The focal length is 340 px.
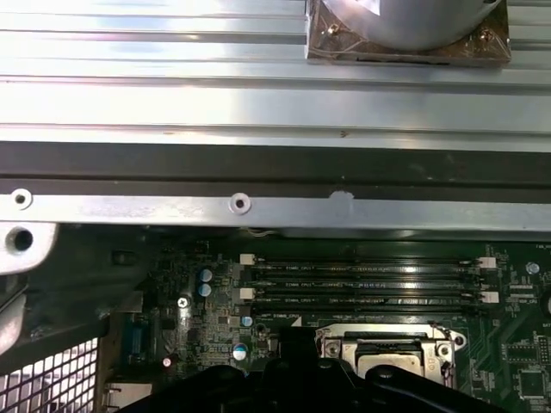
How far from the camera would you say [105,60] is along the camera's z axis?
0.27 m

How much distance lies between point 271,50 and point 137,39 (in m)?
0.11

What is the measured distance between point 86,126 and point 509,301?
1.062ft

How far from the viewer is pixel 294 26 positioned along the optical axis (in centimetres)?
27.4

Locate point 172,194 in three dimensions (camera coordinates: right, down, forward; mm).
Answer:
(-23, -3, 77)

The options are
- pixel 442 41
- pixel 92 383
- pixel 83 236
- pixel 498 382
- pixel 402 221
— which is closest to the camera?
pixel 402 221

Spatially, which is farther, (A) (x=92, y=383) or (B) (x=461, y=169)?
(A) (x=92, y=383)

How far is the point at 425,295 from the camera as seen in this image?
219 millimetres

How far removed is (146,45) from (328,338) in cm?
25.7

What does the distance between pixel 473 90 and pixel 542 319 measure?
174mm

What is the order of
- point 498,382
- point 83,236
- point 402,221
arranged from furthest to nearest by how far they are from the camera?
point 498,382 > point 83,236 > point 402,221

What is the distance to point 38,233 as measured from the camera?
0.08m

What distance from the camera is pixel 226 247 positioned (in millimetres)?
224

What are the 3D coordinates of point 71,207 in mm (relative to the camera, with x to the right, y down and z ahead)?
(-46, -1, 77)

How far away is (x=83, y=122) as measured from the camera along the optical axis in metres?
0.26

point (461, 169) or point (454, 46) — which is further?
point (454, 46)

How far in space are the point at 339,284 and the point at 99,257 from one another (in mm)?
146

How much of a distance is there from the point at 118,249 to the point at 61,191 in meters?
0.07

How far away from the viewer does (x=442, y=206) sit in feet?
0.25

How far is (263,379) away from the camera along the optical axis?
10.4 cm

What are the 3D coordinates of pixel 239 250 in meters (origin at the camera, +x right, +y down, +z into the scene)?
(-0.022, 0.026, 0.223)

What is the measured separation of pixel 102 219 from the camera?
0.08 meters

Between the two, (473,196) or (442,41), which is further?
(442,41)
